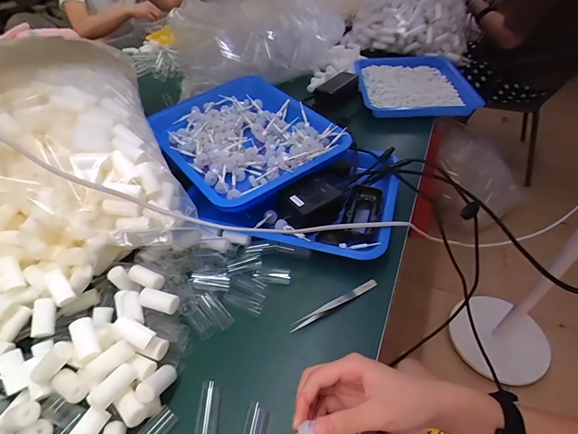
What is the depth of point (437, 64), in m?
0.851
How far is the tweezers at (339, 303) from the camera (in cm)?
41.1
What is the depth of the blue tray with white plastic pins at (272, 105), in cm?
58.1
